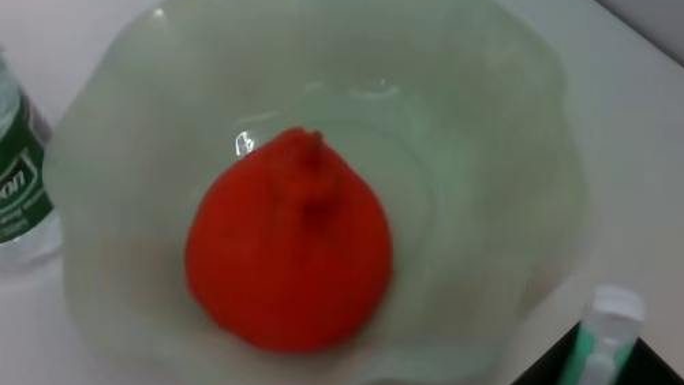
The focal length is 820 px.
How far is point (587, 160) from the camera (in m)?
0.406
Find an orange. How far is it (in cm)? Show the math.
Pixel: (290, 245)
Endpoints: (220, 178), (361, 328)
Apparent size = √((361 − 220)² + (328 − 178)²) = 206 px
Real size ≈ 8.5 cm
Depth = focal length × real size / apparent size = 820 × 8.5 / 206 = 33.8 cm
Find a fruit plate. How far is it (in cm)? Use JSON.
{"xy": [451, 15], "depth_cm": 39.8}
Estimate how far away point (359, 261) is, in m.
0.324
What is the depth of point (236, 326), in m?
0.318
